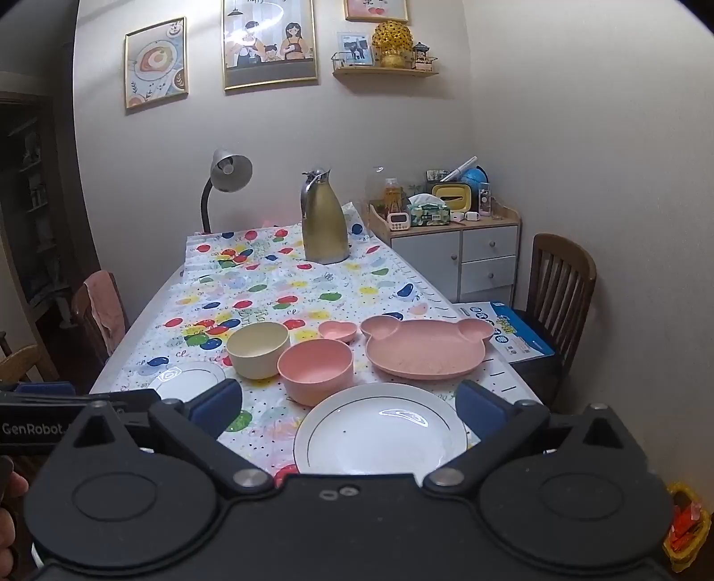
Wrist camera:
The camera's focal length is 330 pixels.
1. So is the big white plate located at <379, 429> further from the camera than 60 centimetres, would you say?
No.
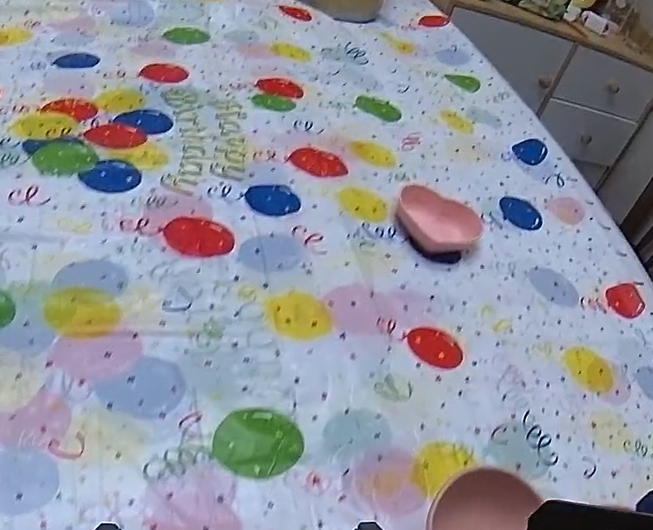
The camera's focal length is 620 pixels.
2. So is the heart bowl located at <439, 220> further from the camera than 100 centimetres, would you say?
No.
